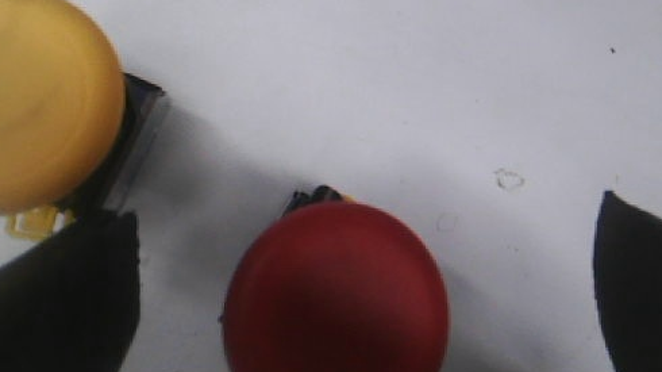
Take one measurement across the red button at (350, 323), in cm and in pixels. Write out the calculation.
Actual size ≈ 3.8 cm
Edges: (223, 323), (447, 323)
Size in pixels = 447 - 223 = 224 px
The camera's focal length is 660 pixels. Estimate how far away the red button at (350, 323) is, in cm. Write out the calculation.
Distance from the camera = focal length * actual size / size in pixels = 660 * 3.8 / 224 = 11.2 cm
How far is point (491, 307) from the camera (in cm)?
18.8
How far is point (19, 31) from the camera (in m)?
0.110
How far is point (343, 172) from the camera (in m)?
0.189
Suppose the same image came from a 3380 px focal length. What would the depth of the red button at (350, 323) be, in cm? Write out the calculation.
Distance from the camera = focal length * actual size / size in pixels = 3380 * 3.8 / 224 = 57.3 cm
